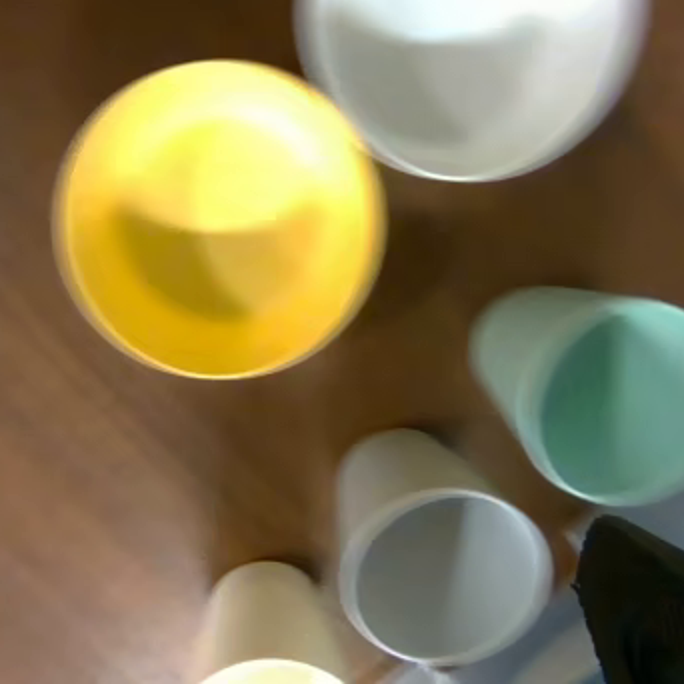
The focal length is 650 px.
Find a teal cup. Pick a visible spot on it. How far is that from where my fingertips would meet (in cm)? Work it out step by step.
Where the fingertips would meet: at (271, 555), depth ≈ 9.5 cm
Teal cup: at (607, 371), depth ≈ 26.4 cm
Ahead = object depth − fingertip depth = 26.4 − 9.5 = 16.9 cm
Right of the fingertips ≈ 13.5 cm
Down from the fingertips ≈ -1.5 cm
Total distance = √(ahead² + right² + down²) = √(16.9² + 13.5² + (-1.5)²) = 21.7 cm
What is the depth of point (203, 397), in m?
0.315
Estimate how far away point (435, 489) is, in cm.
24.1
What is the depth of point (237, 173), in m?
0.288
